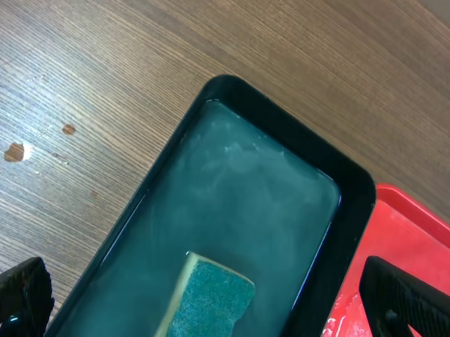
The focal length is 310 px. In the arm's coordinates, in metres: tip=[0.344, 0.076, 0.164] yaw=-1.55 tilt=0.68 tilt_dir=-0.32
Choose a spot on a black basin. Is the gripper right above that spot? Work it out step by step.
Black basin: at (350, 196)
Going straight down, the gripper lands at: (149, 240)
Error right in the image ≈ 0.192 m
Error up in the image ≈ 0.040 m
Image right, in the arm's axes = (cos(yaw), sin(yaw)) = (cos(-1.55), sin(-1.55)) = (0.021, -1.000)
Image up, in the arm's axes = (-sin(yaw), cos(yaw)) = (1.000, 0.021)
Move = error right × image right + error up × image up = 0.192 × (0.021, -1.000) + 0.040 × (1.000, 0.021) = (0.044, -0.191) m
New position = tip + move = (0.344, 0.076) + (0.044, -0.191) = (0.388, -0.115) m
Distance to move = √(0.044² + (-0.191)²) = 0.196 m
Lined up (within 0.02 m)? 0.196 ≥ 0.02, so no
